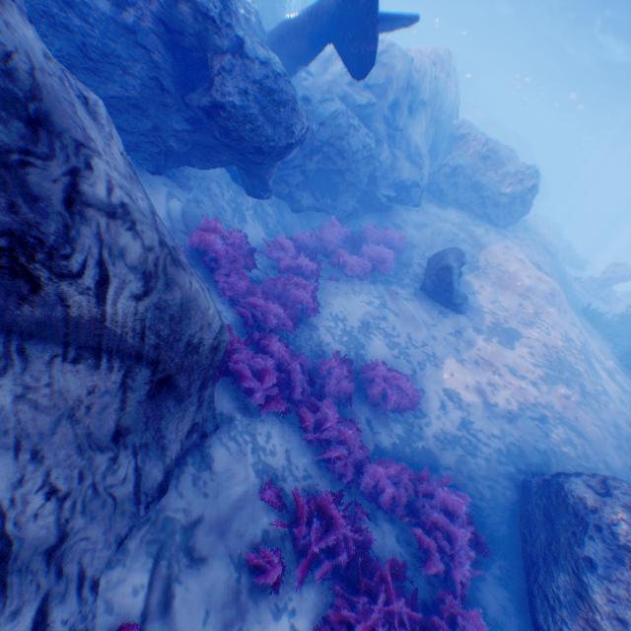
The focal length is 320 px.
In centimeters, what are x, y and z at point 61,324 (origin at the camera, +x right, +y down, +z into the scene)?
(-185, 7, 230)

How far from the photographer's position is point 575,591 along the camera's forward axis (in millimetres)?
4820

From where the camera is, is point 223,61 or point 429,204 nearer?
point 223,61

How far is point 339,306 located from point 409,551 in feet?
19.5

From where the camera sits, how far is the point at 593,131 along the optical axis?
47688 millimetres

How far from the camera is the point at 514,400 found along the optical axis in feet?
27.3

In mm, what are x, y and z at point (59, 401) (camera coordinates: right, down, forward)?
(-2027, 684, 2500)

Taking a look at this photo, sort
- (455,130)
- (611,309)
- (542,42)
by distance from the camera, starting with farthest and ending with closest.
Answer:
1. (542,42)
2. (611,309)
3. (455,130)

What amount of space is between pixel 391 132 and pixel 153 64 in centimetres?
1018

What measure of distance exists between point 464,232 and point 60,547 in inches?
583

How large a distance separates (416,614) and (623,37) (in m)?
35.5

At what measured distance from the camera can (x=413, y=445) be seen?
7.29 m

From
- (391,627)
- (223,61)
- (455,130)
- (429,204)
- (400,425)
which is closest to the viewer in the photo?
(391,627)

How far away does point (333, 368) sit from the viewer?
7746mm

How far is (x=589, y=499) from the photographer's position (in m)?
5.41

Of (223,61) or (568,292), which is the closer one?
(223,61)

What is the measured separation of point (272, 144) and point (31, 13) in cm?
417

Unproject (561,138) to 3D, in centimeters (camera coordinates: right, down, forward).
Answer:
(5355, -3853, 6869)

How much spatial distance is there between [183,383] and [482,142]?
18.0 m

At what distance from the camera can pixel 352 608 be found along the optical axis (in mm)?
4070

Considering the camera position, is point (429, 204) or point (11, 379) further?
point (429, 204)

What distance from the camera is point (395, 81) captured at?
40.1ft

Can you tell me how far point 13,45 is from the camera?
2002mm
